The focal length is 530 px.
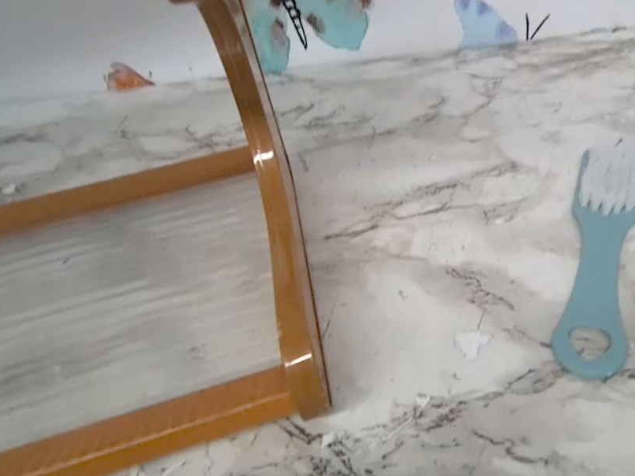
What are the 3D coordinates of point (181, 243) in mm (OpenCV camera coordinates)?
(-70, 4, 318)

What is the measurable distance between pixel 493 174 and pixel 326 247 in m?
0.110

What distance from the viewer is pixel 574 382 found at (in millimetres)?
191

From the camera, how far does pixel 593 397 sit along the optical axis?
18.4 centimetres

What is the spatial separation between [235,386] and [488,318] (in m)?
0.109

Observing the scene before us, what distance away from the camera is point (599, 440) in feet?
0.563

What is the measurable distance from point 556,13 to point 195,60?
12.35 inches

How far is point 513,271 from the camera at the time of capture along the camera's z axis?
0.244m

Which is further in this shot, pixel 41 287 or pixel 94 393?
pixel 41 287

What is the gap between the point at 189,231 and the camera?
0.325m

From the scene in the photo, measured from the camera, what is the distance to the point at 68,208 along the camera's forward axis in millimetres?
337

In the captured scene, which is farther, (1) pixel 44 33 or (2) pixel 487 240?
(1) pixel 44 33

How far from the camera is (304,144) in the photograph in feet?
1.264

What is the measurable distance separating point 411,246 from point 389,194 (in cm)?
5.0

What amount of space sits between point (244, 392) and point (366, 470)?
0.051 metres

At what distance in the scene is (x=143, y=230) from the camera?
33.6cm

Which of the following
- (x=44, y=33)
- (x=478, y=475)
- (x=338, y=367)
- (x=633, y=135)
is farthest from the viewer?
(x=44, y=33)

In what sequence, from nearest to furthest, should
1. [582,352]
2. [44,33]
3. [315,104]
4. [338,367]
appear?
[582,352], [338,367], [315,104], [44,33]

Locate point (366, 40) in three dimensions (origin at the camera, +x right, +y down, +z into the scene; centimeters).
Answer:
(4.7, -15.8, 46.8)

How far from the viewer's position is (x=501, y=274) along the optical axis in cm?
24.4

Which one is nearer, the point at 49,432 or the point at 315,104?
the point at 49,432

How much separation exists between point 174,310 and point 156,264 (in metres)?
0.040

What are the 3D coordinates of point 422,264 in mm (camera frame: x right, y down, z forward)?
(55, 13, 264)
